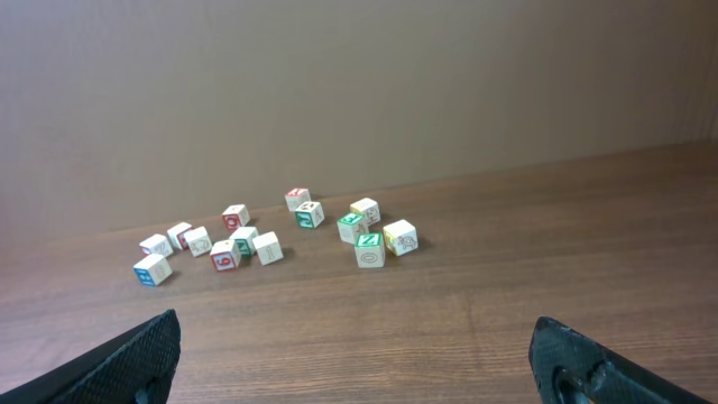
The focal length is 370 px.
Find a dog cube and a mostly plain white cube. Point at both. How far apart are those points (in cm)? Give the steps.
Dog cube: at (153, 271), depth ≈ 48.3 cm
Mostly plain white cube: at (267, 246), depth ≈ 47.7 cm
Offset in the image plane ≈ 15.9 cm
Depth offset = 48.3 − 47.7 = 0.6 cm
Straight-line distance = √(offset in the image plane² + depth offset²) = √(15.9² + 0.6²) = 15.9 cm
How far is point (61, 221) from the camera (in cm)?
69.6
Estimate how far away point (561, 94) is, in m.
0.551
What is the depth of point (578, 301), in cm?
32.8
